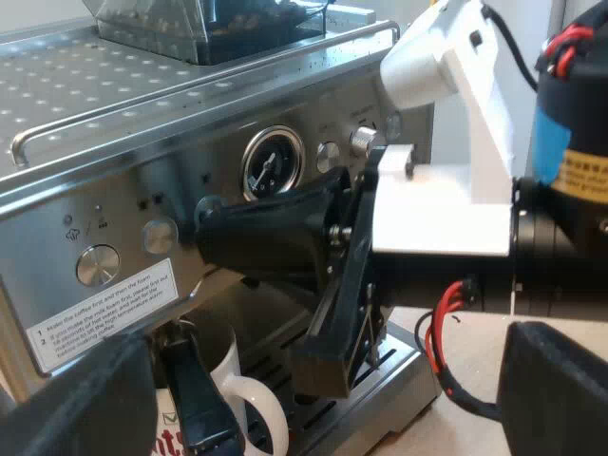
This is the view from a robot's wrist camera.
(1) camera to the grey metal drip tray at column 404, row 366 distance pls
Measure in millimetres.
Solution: 489 millimetres
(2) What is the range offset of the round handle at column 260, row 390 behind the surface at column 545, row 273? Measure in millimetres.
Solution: 159 millimetres
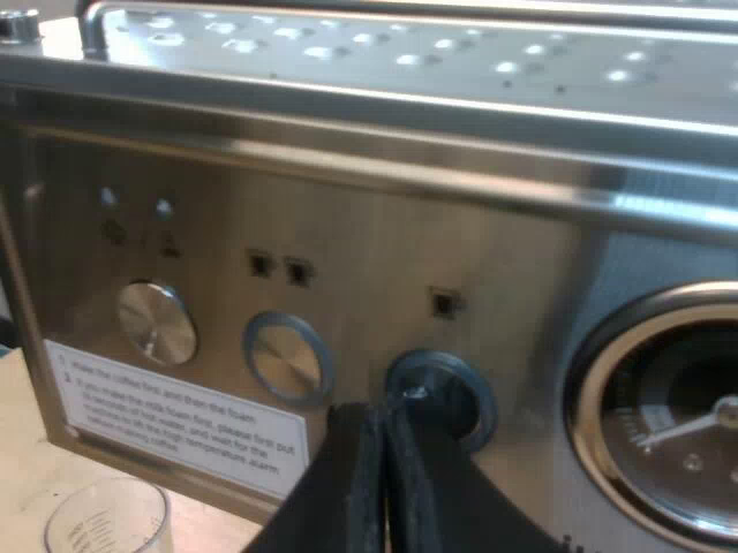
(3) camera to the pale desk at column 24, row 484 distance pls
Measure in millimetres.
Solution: 478 millimetres
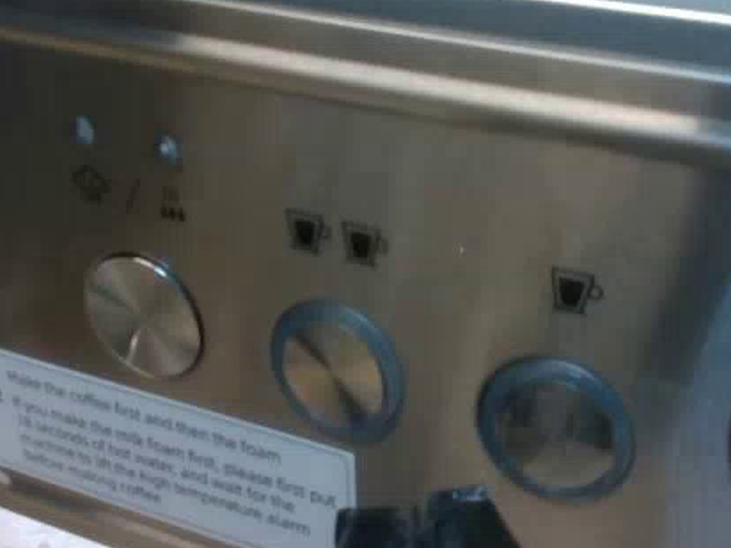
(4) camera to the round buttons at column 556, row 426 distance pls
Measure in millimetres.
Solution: 128 millimetres
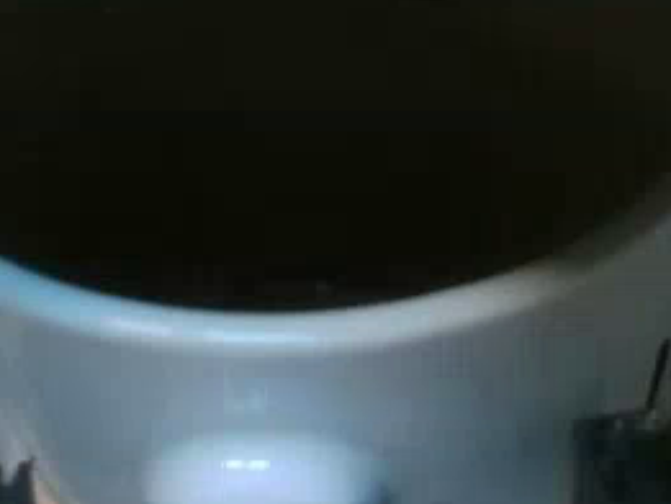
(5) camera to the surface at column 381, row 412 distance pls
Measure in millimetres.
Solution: 115 millimetres
